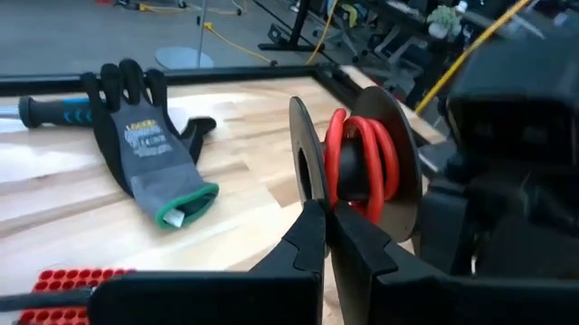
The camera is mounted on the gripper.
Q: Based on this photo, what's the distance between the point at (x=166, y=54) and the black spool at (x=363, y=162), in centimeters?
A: 235.5
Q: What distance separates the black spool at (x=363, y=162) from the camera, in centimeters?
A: 12.4
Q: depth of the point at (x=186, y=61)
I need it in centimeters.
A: 213.9
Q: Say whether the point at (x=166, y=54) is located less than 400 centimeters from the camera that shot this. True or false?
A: true
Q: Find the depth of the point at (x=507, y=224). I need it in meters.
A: 0.114
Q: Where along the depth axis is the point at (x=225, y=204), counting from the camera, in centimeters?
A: 32.8
